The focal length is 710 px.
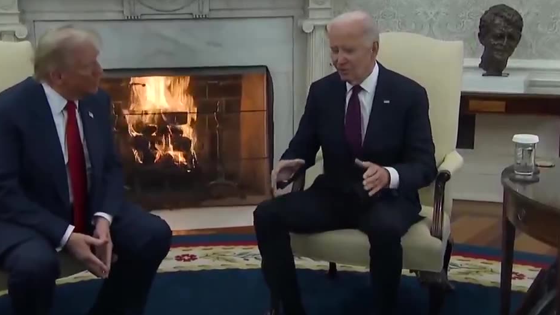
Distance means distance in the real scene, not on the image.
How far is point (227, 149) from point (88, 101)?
6.46 feet

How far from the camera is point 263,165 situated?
4.28 meters

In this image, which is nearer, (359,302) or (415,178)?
(415,178)

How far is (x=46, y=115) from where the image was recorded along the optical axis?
217 cm

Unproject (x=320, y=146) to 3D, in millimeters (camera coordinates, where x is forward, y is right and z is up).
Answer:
(2651, 148, 40)

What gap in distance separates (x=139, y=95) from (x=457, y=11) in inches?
75.1

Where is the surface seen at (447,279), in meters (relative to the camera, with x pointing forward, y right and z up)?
(2.91, 0.68, -0.49)

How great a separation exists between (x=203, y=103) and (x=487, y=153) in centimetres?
168

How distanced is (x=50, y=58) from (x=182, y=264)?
4.45 feet

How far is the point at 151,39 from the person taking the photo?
392cm

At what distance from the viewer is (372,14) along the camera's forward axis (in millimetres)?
4203

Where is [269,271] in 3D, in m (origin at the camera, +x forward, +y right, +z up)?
(2.41, -0.04, -0.38)

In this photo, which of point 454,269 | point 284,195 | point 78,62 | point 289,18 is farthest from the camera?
point 289,18

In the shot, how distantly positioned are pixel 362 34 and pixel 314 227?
664mm

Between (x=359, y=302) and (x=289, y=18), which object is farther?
(x=289, y=18)

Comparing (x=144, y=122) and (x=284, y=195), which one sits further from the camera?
(x=144, y=122)

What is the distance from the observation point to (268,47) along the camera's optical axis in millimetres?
4063

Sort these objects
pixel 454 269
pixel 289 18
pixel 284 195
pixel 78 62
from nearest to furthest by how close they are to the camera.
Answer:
1. pixel 78 62
2. pixel 284 195
3. pixel 454 269
4. pixel 289 18

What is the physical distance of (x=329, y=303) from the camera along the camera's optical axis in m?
2.79

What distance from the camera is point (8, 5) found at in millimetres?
3623

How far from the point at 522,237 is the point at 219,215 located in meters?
1.58

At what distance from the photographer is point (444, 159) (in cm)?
265

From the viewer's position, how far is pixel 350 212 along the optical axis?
242 cm
